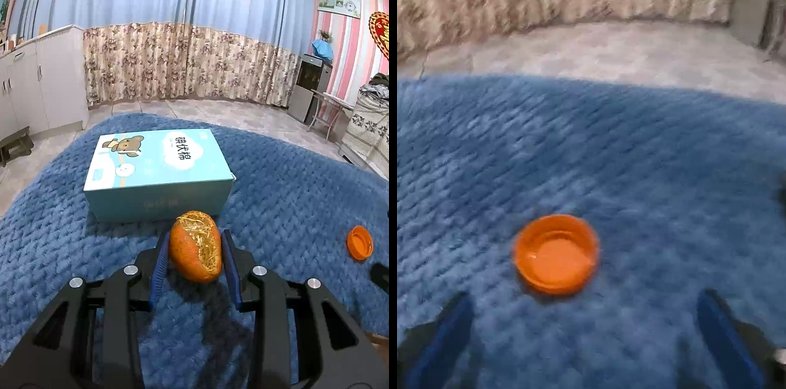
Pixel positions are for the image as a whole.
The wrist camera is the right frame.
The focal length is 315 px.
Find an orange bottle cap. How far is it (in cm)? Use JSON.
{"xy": [557, 261], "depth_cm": 16.4}
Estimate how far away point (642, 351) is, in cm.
13.3
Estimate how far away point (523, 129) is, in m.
0.231
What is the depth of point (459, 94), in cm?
27.0
